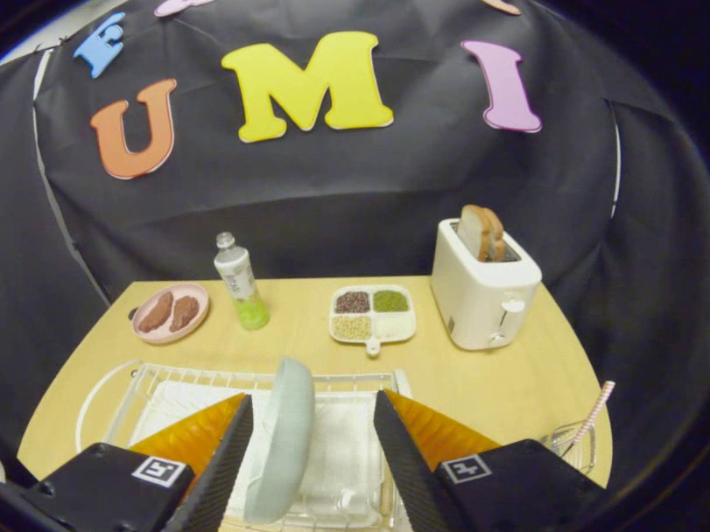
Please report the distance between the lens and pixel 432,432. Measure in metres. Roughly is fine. 0.09 metres or so.
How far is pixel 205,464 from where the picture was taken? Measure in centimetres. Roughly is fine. 7 centimetres from the camera.
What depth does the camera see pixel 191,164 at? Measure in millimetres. Depth: 583 millimetres.
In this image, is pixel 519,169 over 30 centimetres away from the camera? Yep
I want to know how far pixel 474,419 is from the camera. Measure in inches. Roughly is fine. Estimated at 13 inches.
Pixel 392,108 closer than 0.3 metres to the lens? Nope
